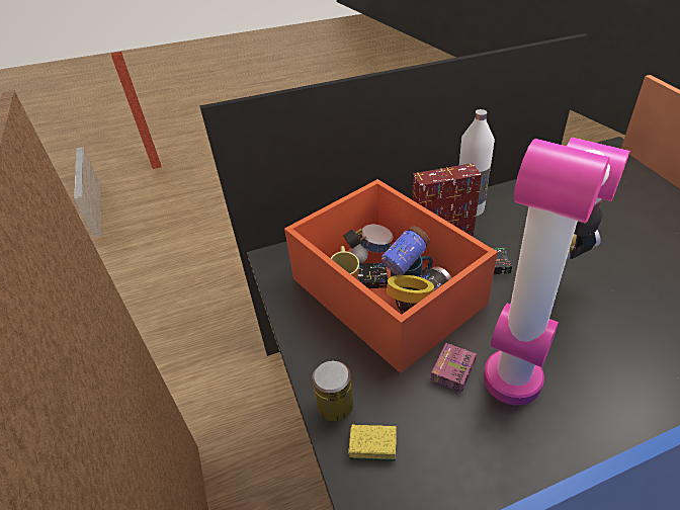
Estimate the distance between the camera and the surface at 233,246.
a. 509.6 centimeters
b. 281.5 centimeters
b.
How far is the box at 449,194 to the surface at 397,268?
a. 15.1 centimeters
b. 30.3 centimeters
b.
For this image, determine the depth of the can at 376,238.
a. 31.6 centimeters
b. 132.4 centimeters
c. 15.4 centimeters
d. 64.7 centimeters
b.
